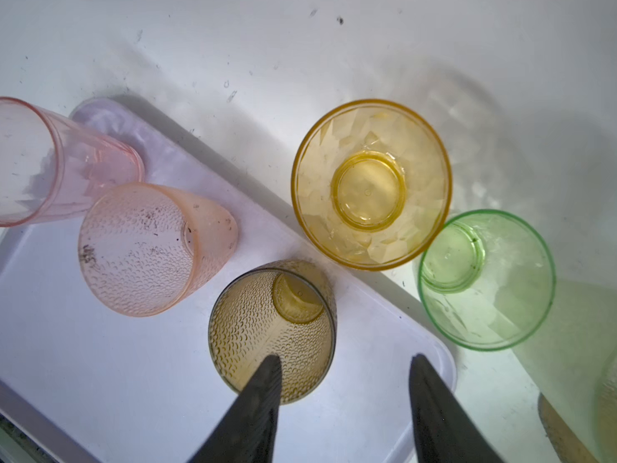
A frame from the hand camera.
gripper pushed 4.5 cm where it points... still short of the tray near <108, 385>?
Yes
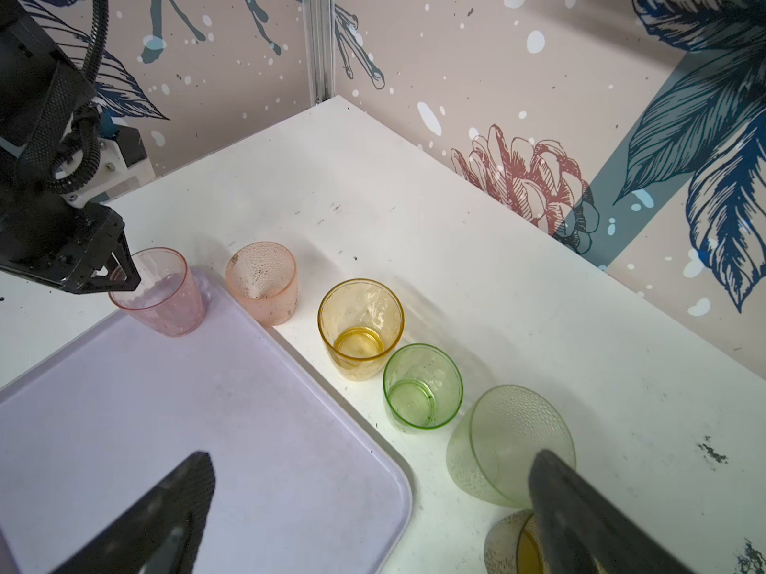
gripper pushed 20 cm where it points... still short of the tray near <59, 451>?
No
